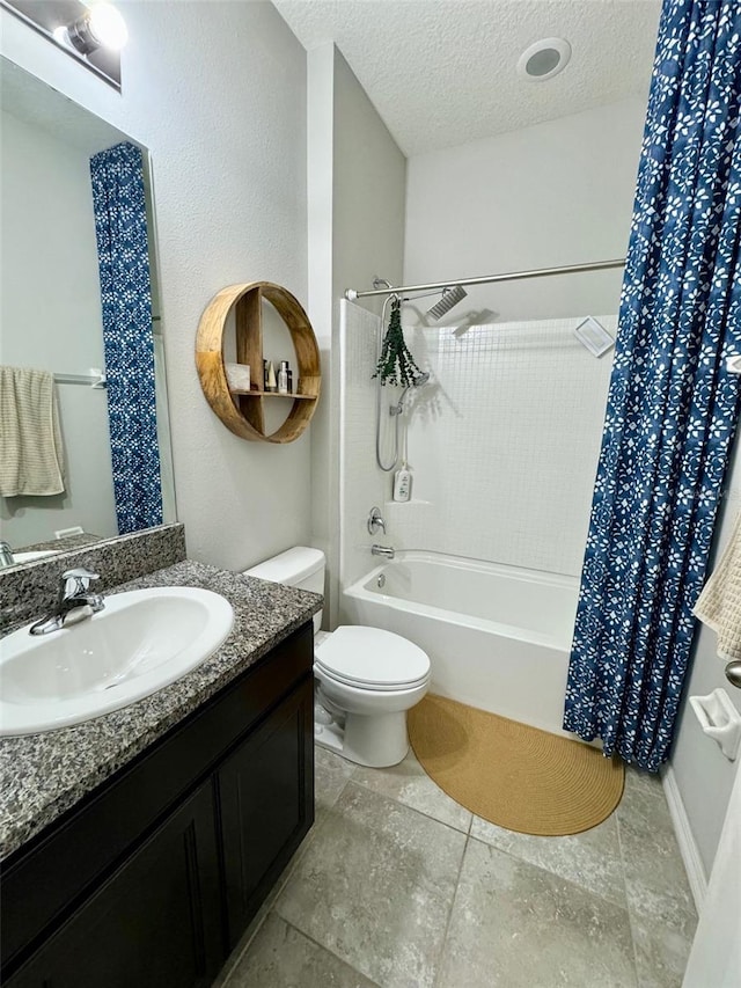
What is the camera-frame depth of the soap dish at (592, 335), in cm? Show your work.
Edges: (580, 322), (609, 352)
Actual size across the line of sight: about 21.2 cm
Size in pixels = sqrt((609 - 580)^2 + (352 - 322)^2) = 42 px
Focal length: about 400 px
Depth = focal length * actual size / size in pixels = 400 * 21.2 / 42 = 201.9 cm
